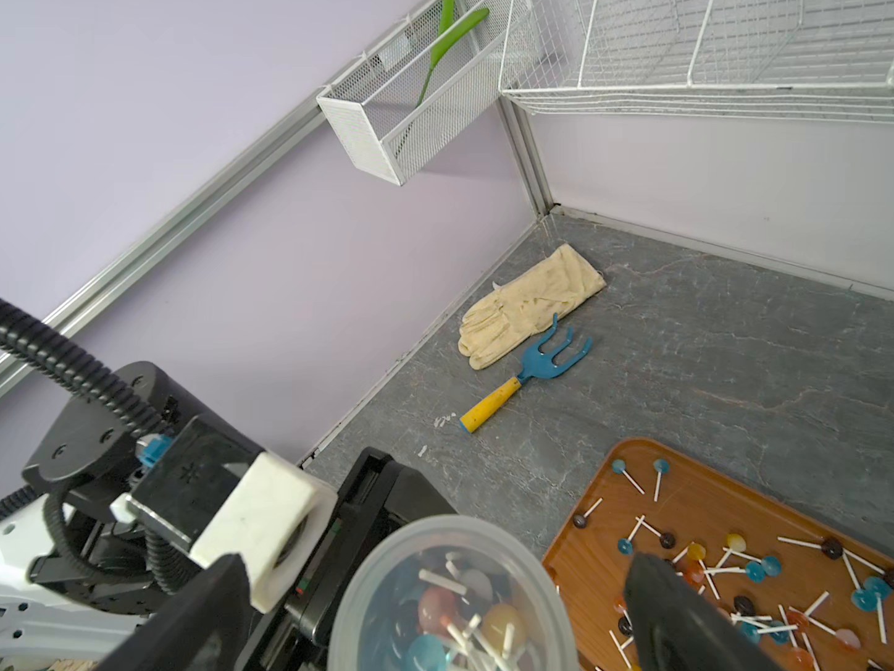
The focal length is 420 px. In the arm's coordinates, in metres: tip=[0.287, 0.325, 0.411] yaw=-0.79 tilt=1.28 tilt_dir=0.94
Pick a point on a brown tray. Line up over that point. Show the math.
Brown tray: at (735, 498)
Where the gripper would land: below the picture
Offset right in the picture: about 0.131 m
Offset up in the picture: about 0.158 m
Picture right, in the arm's axes = (cos(yaw), sin(yaw)) = (cos(-0.79), sin(-0.79)) = (0.704, -0.710)
Picture up, in the arm's axes = (-sin(yaw), cos(yaw)) = (0.710, 0.704)
Move = offset right * picture right + offset up * picture up = 0.131 * (0.704, -0.710) + 0.158 * (0.710, 0.704) = (0.204, 0.018) m
Target = tip + move = (0.287, 0.325) + (0.204, 0.018) = (0.491, 0.343) m
Length of the move = sqrt(0.204^2 + 0.018^2) = 0.205 m
Lined up before the move (within 0.02 m)? 0.205 >= 0.02, so no
